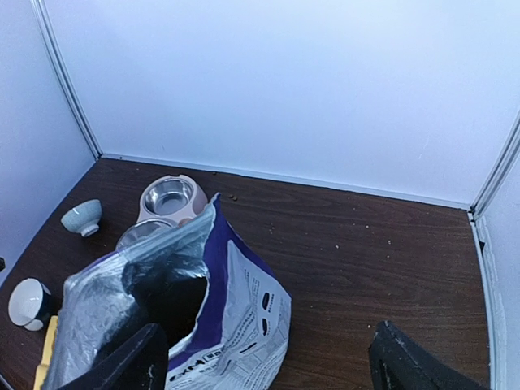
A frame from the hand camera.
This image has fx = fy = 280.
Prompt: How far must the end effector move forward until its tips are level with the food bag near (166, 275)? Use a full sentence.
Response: Along where the gripper points, the separation between its tips and the food bag near (166, 275) is 0.110 m.

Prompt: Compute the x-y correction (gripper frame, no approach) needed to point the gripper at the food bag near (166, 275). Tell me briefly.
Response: You'd move 0.085 m left and 0.066 m down.

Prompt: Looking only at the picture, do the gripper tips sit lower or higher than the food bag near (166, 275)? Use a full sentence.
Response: The gripper tips are lower in the picture.

